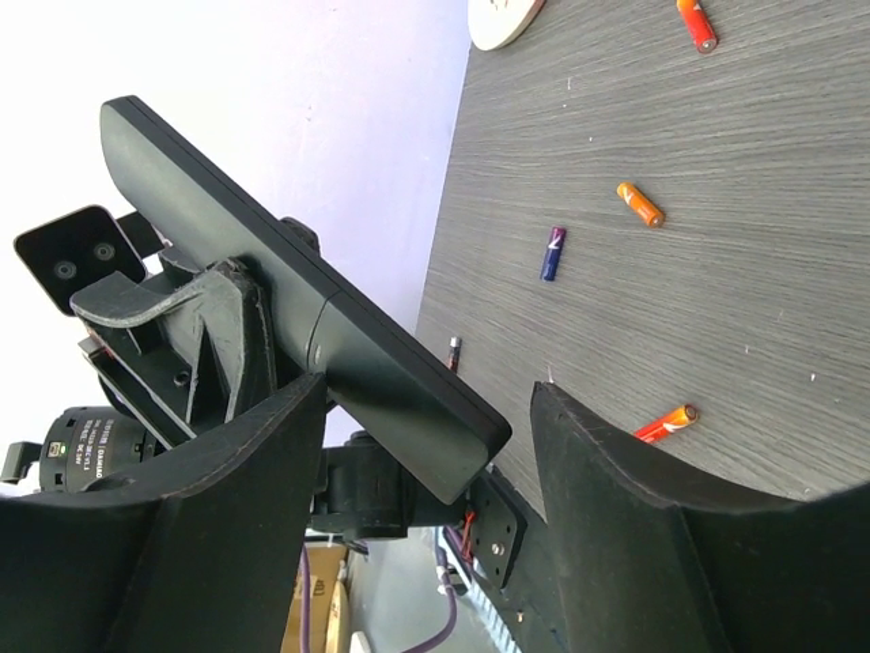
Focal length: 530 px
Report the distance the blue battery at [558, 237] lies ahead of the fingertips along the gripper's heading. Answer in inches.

9.3 in

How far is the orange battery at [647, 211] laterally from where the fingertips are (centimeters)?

right 13.0 cm

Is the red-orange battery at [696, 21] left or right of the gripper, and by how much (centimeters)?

right 15.1 cm

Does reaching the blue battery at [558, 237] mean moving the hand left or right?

right

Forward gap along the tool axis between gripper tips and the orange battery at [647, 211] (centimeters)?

17.9 cm

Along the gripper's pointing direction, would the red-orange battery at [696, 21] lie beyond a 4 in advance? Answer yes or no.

yes

